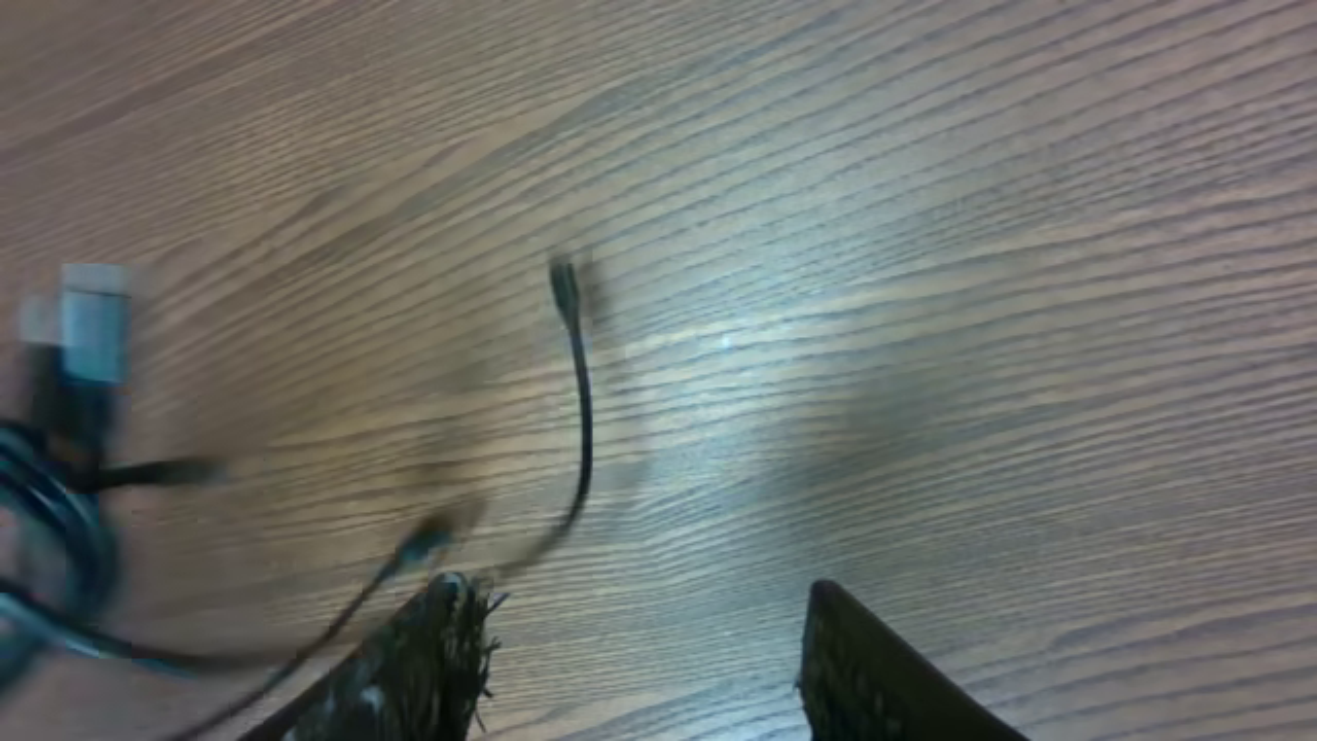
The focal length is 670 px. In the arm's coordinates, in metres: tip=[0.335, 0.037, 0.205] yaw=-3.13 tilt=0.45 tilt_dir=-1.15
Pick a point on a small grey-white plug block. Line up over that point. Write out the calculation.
Small grey-white plug block: pixel (91, 326)
Going straight down, the gripper lands at: (742, 436)
Gap right in the image ≈ -0.375 m
Gap up in the image ≈ 0.051 m
Image right, in the arm's axes = (cos(yaw), sin(yaw)) = (cos(-3.13), sin(-3.13)) = (-1.000, -0.012)
Image up, in the arm's axes = (-sin(yaw), cos(yaw)) = (0.012, -1.000)
Move = gap right × image right + gap up × image up = -0.375 × (-1.000, -0.012) + 0.051 × (0.012, -1.000) = (0.376, -0.046) m
New position = tip + move = (0.335, 0.037) + (0.376, -0.046) = (0.711, -0.009) m
Distance to move = √(0.376² + (-0.046)²) = 0.379 m
Lined up before the move (within 0.02 m)? 0.379 ≥ 0.02, so no
